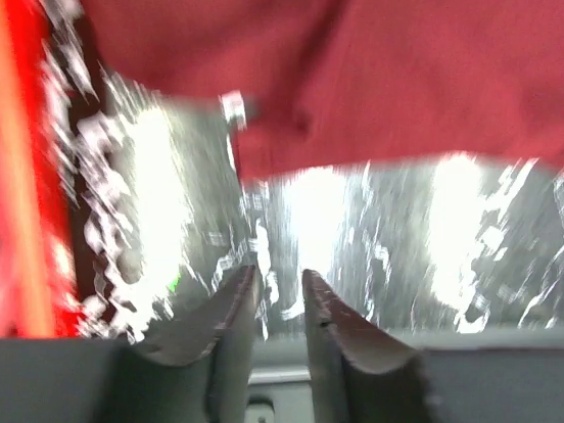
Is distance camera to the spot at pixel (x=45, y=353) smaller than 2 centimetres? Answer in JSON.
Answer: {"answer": false}
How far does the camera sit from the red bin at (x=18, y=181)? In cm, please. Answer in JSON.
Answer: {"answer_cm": 17.8}
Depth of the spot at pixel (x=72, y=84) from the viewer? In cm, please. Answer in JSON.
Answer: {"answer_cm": 23.8}
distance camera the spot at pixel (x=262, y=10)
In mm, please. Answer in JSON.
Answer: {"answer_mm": 237}
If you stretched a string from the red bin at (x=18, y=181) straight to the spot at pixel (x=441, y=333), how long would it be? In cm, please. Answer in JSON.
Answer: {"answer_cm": 30.2}
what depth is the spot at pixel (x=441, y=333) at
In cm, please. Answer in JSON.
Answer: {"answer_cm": 31.3}
